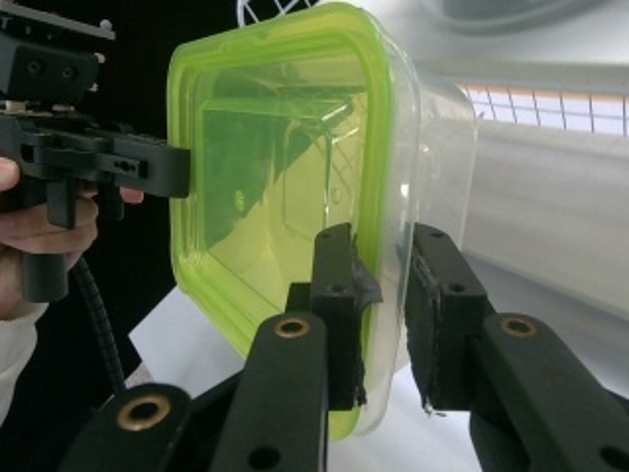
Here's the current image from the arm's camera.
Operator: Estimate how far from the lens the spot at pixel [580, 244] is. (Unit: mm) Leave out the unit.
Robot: 307
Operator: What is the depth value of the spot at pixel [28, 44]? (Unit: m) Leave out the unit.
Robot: 0.230
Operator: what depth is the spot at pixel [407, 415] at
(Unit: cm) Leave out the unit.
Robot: 31.6
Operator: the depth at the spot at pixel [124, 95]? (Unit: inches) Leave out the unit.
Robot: 44.5
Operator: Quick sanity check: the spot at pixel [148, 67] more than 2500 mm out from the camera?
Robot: No.
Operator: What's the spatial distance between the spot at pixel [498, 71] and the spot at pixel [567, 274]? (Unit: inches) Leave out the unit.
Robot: 7.0
